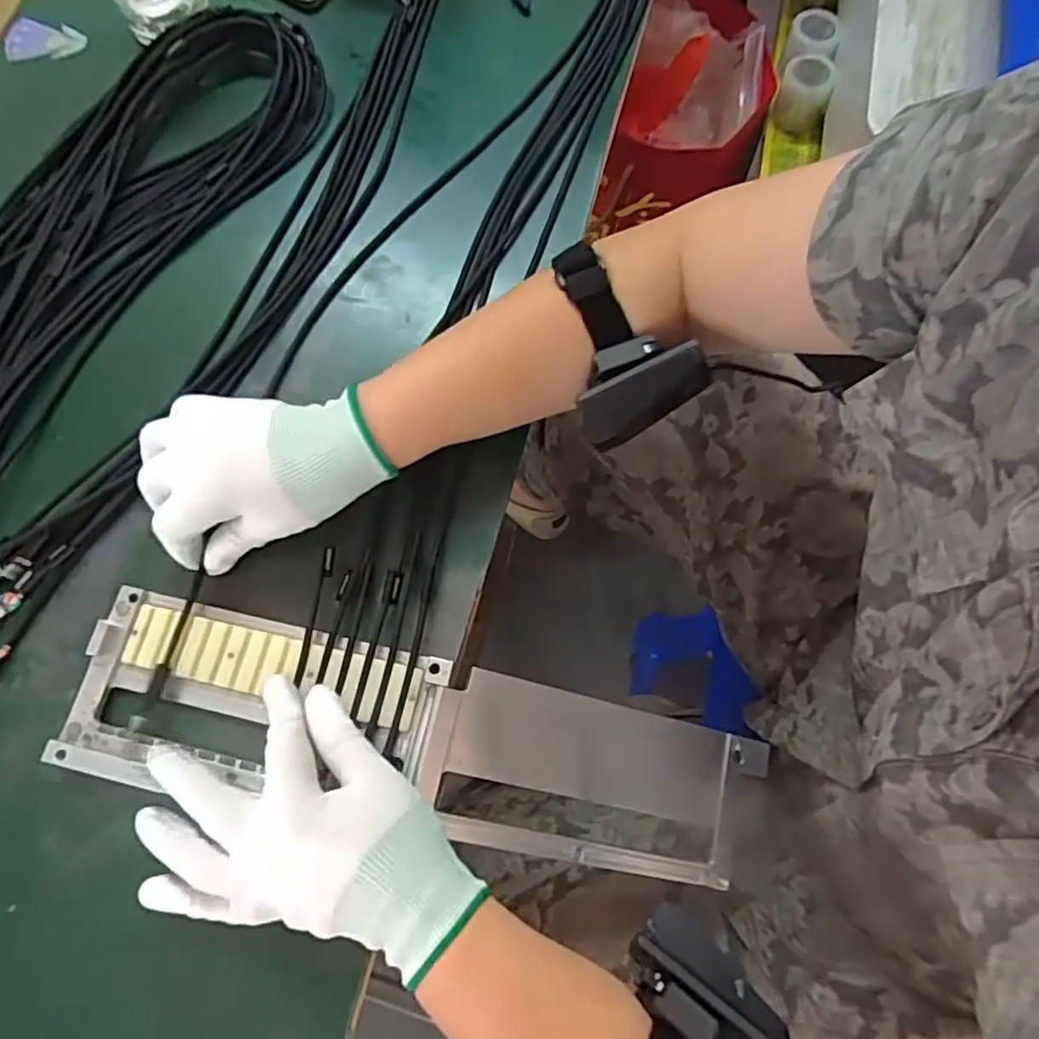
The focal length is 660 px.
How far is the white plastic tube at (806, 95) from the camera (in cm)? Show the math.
Endpoints: (816, 55), (792, 134)
Physical size ≈ 8.9 cm
Apparent size = √((816 − 792)² + (134 − 55)²) = 83 px
Distance = focal length × physical size / apparent size = 660 × 8.9 / 83 = 70.8 cm
